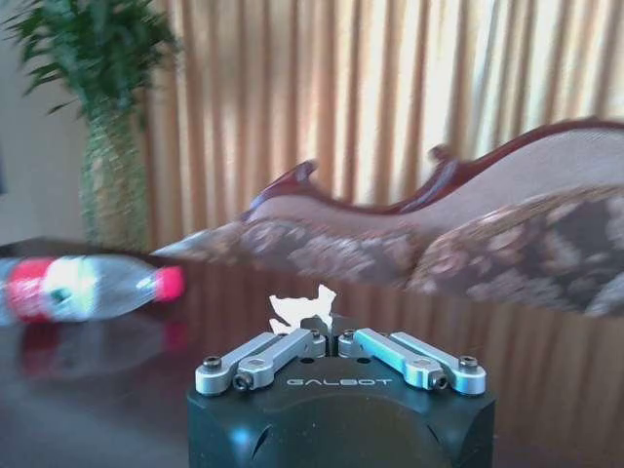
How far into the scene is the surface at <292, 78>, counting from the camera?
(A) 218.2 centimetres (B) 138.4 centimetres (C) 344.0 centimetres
A
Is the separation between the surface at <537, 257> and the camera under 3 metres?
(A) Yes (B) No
A
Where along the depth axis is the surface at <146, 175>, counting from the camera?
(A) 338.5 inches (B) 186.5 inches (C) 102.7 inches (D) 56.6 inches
C
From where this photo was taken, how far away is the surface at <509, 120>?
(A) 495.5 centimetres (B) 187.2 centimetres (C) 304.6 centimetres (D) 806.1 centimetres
B
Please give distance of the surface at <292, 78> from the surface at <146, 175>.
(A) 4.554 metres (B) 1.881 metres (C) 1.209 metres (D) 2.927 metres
C
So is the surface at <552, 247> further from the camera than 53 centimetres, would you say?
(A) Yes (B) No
A
